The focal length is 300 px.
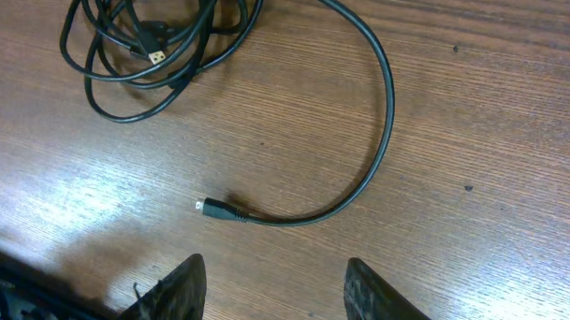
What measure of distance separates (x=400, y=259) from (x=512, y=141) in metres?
0.11

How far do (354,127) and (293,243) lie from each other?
107 millimetres

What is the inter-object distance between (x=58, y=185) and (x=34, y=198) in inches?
1.62

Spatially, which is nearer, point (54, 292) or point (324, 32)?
point (324, 32)

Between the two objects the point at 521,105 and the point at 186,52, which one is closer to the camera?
the point at 521,105

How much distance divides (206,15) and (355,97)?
130 mm

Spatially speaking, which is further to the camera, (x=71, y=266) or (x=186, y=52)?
(x=71, y=266)

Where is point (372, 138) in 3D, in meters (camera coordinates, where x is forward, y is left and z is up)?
(0.234, -0.067, 0.016)

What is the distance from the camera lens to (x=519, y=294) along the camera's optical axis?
0.697ft

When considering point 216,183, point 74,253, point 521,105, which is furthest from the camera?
point 74,253

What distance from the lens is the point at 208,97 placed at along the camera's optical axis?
0.27 meters

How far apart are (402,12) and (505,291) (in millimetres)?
212

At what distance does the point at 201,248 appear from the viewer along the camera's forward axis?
0.28m

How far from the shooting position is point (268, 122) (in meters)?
0.26

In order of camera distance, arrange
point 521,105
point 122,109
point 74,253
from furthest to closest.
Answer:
point 74,253
point 122,109
point 521,105

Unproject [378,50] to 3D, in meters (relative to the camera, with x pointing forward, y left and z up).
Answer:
(0.218, -0.067, 0.078)

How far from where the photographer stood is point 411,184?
0.23 m

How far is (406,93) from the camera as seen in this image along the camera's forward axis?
8.91 inches

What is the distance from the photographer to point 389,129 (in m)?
0.23

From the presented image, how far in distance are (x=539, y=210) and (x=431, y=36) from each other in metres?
0.14

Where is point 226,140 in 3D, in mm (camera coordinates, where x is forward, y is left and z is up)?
(267, 51, 17)

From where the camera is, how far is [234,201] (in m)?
0.27

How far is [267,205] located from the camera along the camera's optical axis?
0.851 feet
